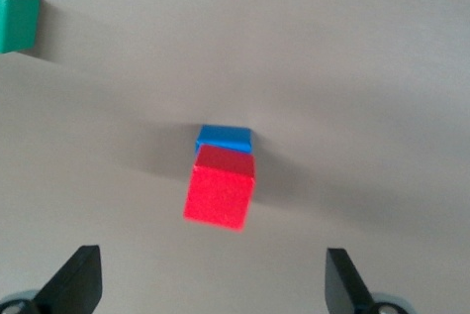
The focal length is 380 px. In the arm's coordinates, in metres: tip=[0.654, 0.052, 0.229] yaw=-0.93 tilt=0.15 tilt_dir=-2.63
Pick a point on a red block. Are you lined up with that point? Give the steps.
Red block: pixel (224, 173)
Where the gripper would land: (233, 118)
Offset right in the image ≈ -0.006 m
Offset up in the image ≈ -0.020 m
Image right, in the arm's axes = (cos(yaw), sin(yaw)) = (cos(-0.93), sin(-0.93)) = (0.598, -0.802)
Image up, in the arm's axes = (-sin(yaw), cos(yaw)) = (0.802, 0.598)
Move = offset right × image right + offset up × image up = -0.006 × (0.598, -0.802) + (-0.020) × (0.802, 0.598) = (-0.020, -0.007) m
Target = tip + move = (0.654, 0.052) + (-0.020, -0.007) = (0.634, 0.045) m
Distance to move = √((-0.020)² + (-0.007)²) = 0.021 m
Lined up (within 0.02 m)? 0.021 ≥ 0.02, so no
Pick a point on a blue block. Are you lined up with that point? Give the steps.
Blue block: pixel (217, 136)
Where the gripper would land: (233, 118)
Offset right in the image ≈ -0.016 m
Offset up in the image ≈ -0.009 m
Image right, in the arm's axes = (cos(yaw), sin(yaw)) = (cos(-0.93), sin(-0.93)) = (0.598, -0.802)
Image up, in the arm's axes = (-sin(yaw), cos(yaw)) = (0.802, 0.598)
Move = offset right × image right + offset up × image up = -0.016 × (0.598, -0.802) + (-0.009) × (0.802, 0.598) = (-0.017, 0.007) m
Target = tip + move = (0.654, 0.052) + (-0.017, 0.007) = (0.637, 0.059) m
Distance to move = √((-0.017)² + 0.007²) = 0.018 m
Lined up (within 0.02 m)? 0.018 < 0.02, so yes
